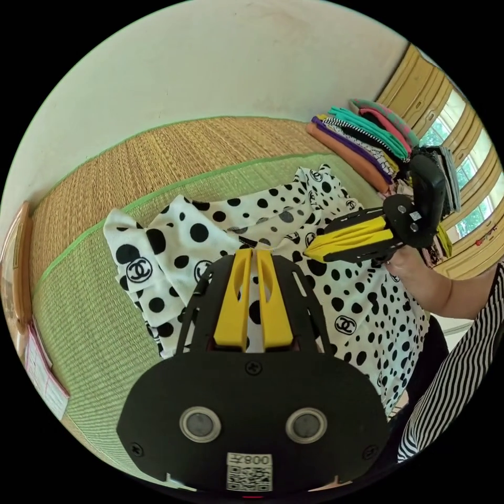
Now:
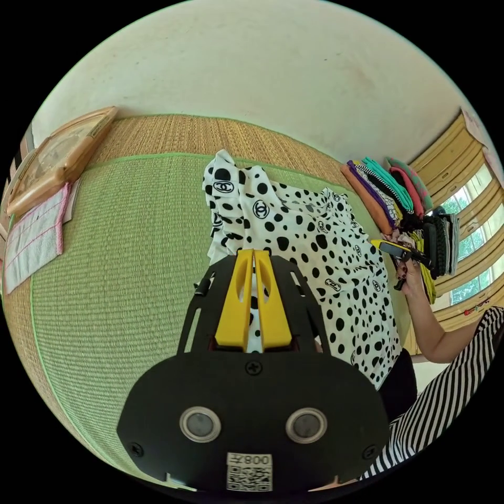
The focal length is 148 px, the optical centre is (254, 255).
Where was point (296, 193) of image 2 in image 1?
[259, 203]
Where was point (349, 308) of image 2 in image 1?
[372, 333]
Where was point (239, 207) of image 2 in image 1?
[173, 293]
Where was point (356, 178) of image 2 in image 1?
[329, 135]
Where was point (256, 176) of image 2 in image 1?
[182, 216]
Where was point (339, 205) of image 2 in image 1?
[324, 185]
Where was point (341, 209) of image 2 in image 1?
[328, 189]
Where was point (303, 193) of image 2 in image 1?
[269, 196]
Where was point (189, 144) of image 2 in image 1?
[93, 206]
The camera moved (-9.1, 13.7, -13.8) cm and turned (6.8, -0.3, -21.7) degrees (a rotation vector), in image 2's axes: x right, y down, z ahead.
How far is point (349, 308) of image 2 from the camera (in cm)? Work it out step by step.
Match in image 1: (372, 333)
Lens distortion: too large to triangulate
Estimated depth ≈ 34.3 cm
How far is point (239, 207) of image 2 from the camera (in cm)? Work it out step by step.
Match in image 1: (173, 293)
Lens distortion: too large to triangulate
Estimated depth ≈ 31.1 cm
